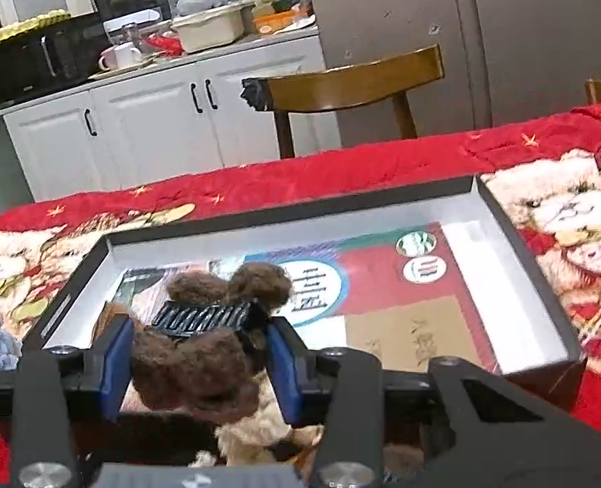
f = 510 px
the brown fuzzy yarn toy @ (198, 366) distance from viewpoint (cm): 12.5
pixel (307, 45) distance from viewpoint (cm): 167.9
pixel (5, 201) distance from viewpoint (cm): 204.5
pixel (549, 357) distance from viewpoint (cm): 24.3
pixel (65, 326) distance from viewpoint (cm): 35.1
pixel (422, 264) distance from viewpoint (cm): 36.1
estimated depth of pixel (187, 129) (cm): 183.8
distance between the brown fuzzy yarn toy @ (198, 366) and pixel (65, 326) (cm): 27.1
